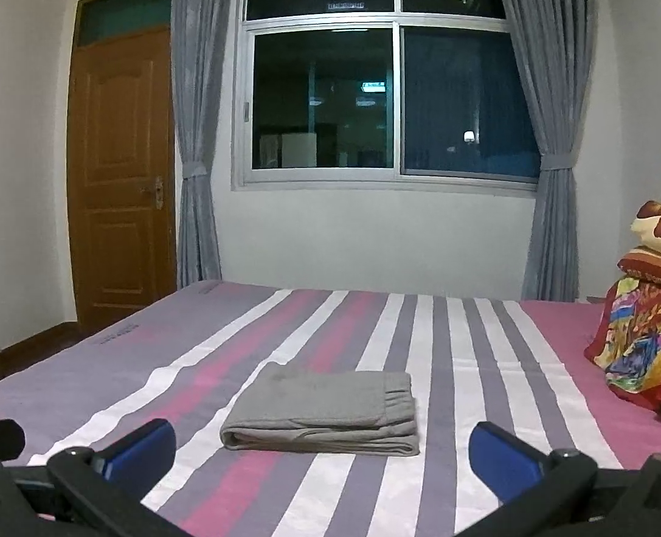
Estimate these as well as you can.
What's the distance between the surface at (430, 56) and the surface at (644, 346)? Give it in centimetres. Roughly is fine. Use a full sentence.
The real-world distance between the surface at (430, 56) and the surface at (644, 346) is approximately 195 cm.
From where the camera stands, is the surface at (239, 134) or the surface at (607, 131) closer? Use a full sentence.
The surface at (239, 134) and the surface at (607, 131) differ in depth, and the closer of them is the surface at (607, 131).
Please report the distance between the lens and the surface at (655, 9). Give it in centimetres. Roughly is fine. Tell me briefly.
The depth of the surface at (655, 9) is 140 cm.
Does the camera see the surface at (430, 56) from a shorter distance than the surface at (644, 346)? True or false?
false
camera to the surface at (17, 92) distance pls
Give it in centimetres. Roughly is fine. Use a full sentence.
Along the camera's viewing axis, the surface at (17, 92) is 218 cm out.
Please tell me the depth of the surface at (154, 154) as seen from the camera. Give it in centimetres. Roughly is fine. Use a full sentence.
Relative to the camera, the surface at (154, 154) sits at a depth of 254 cm.
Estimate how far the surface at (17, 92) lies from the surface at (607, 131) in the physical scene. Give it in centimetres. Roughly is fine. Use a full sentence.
A string stretched from the surface at (607, 131) to the surface at (17, 92) would measure 342 cm.
